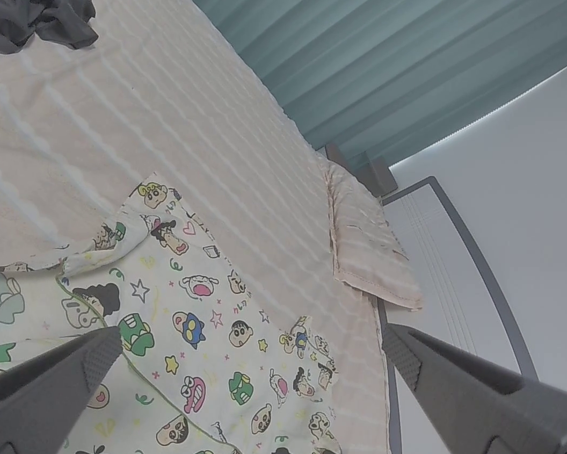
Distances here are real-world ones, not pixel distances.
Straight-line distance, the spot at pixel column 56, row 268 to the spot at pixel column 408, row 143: 1.815 metres.
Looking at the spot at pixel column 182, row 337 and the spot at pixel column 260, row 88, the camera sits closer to the spot at pixel column 182, row 337.
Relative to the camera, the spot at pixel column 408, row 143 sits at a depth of 1.629 metres.
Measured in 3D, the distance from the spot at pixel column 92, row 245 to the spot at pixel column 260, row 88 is 1.044 metres.
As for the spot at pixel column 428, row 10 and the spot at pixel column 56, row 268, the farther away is the spot at pixel column 428, row 10.
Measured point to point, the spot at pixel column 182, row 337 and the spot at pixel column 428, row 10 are 1.686 metres apart.
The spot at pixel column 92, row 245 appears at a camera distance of 0.228 metres.
